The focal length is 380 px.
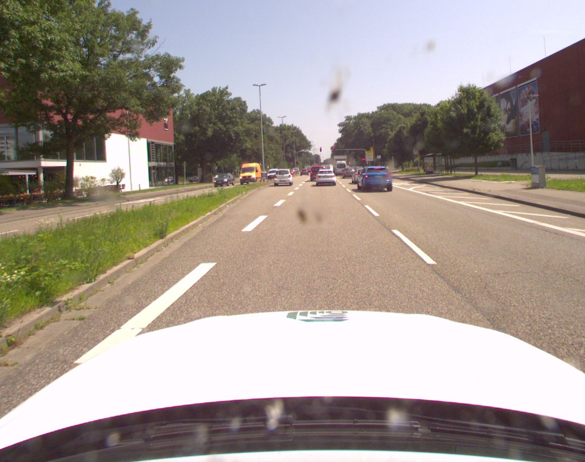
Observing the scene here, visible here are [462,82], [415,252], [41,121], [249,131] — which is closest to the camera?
[415,252]

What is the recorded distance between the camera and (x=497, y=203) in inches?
550

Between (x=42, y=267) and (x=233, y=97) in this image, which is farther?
(x=233, y=97)

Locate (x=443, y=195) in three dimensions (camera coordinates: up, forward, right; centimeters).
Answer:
(175, 1819, 748)

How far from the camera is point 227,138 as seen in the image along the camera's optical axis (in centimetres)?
6122

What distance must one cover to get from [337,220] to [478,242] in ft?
14.0

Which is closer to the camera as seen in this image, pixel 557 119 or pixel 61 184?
pixel 61 184

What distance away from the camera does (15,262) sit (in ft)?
17.3

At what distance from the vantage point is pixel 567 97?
35.1m

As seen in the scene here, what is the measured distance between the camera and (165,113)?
2820 centimetres

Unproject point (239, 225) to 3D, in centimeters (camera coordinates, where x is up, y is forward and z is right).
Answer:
(17, 1034, -140)

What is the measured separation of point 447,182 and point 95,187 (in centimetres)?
3169

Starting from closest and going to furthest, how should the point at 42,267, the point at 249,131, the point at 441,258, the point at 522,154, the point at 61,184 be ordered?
the point at 42,267 → the point at 441,258 → the point at 61,184 → the point at 522,154 → the point at 249,131

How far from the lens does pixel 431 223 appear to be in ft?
32.0

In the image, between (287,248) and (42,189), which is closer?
(287,248)

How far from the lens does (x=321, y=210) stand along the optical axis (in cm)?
1329

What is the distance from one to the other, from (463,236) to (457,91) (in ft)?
95.9

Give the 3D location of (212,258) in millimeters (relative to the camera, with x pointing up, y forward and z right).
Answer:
(-424, 6645, -1339)

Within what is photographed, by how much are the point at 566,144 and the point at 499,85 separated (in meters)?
16.0

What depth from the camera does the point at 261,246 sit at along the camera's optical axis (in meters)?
7.64

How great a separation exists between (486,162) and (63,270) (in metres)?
54.5

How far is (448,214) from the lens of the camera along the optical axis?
37.3ft

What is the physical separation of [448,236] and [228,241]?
4656 millimetres
